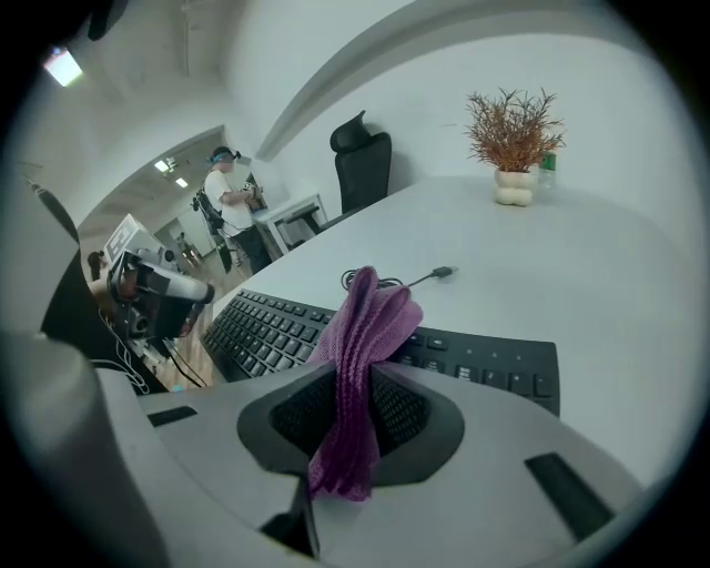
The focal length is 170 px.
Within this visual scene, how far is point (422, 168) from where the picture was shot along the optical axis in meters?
0.71

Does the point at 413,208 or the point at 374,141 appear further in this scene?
the point at 374,141

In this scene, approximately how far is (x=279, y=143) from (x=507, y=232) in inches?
83.02

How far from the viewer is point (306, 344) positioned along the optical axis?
159mm

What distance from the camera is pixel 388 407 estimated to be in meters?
0.07

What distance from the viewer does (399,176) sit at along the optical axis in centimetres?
83.3

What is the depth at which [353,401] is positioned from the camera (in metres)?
0.09

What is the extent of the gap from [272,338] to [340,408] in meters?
0.12

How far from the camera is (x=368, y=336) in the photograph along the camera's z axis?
101 mm

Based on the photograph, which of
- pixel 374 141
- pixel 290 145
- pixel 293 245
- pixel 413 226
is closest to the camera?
pixel 413 226

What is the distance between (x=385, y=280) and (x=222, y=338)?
248 millimetres

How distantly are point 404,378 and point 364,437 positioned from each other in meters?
0.05

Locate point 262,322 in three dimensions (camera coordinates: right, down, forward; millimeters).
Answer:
(-123, 55, 206)

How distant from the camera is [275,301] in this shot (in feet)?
0.76

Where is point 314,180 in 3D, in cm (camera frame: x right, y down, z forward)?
(-37.0, -94.0, 141.5)

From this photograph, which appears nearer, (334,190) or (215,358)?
(215,358)

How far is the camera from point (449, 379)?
6.9 cm
